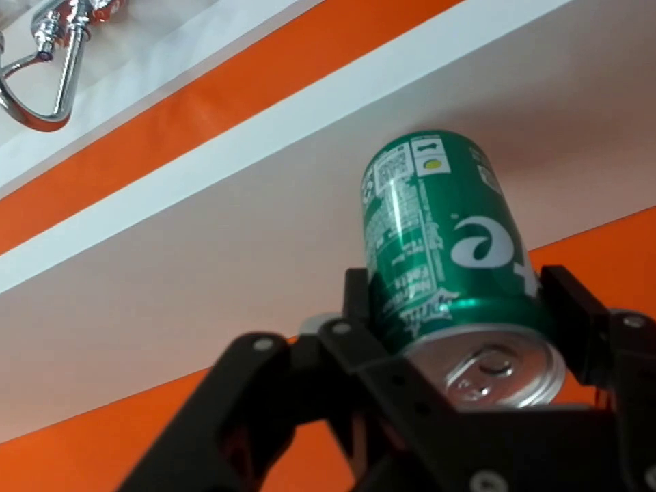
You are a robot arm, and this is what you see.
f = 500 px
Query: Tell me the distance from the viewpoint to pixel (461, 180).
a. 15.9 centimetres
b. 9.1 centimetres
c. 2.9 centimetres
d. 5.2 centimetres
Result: a
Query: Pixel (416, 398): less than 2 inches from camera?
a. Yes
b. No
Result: b
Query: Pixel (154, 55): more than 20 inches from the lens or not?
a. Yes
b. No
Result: a
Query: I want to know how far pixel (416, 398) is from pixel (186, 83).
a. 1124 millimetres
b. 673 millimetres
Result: b
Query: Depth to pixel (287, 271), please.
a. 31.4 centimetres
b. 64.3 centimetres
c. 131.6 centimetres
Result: a
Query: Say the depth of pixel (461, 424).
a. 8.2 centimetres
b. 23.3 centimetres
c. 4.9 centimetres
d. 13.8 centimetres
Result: a
